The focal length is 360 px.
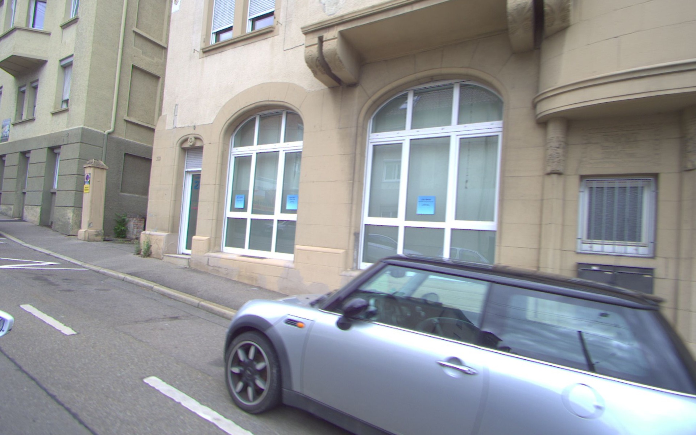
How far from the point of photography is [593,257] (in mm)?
4557

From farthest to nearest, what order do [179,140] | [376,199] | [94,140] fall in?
[94,140], [179,140], [376,199]

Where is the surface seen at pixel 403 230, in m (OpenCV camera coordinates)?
(0.94, 0.06, 6.27)

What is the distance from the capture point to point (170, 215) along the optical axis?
9.26 metres

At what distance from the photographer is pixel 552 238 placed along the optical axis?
4.67 m

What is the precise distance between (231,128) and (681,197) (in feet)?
26.7

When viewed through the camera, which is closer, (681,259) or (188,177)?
(681,259)

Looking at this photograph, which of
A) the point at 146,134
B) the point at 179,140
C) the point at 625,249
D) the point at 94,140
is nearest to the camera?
the point at 625,249

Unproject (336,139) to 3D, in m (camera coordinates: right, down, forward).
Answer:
(-0.24, -1.59, 6.72)

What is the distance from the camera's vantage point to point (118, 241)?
12.3 meters

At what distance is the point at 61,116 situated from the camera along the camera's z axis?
13044mm

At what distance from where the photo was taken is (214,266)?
8.08m

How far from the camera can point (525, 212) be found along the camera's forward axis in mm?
4986

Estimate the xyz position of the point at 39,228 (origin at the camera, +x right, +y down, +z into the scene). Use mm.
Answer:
(-10844, 60, 12496)

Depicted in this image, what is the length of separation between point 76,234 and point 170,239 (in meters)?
5.33

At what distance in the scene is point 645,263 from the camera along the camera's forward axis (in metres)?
4.30

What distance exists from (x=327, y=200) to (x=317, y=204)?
0.78 feet

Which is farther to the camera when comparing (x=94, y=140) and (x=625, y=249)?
(x=94, y=140)

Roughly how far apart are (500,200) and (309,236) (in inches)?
136

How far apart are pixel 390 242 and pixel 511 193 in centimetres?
230

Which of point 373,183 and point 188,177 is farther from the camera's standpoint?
point 188,177

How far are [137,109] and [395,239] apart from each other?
1238 cm

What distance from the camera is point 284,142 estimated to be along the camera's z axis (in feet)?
25.5
